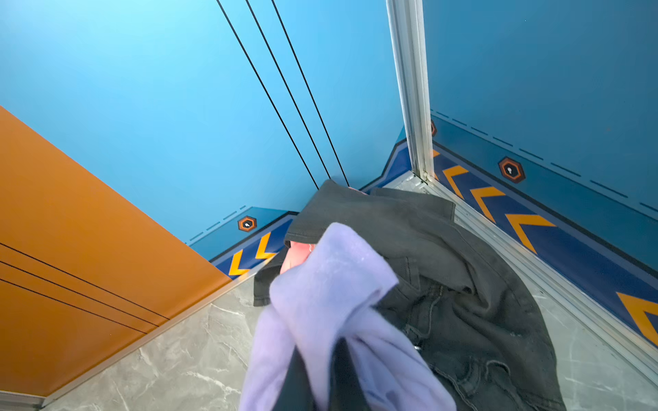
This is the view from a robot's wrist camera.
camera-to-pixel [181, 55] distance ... 0.349m
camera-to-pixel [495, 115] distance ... 0.358m
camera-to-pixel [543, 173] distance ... 0.331m
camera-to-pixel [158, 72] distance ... 0.350m
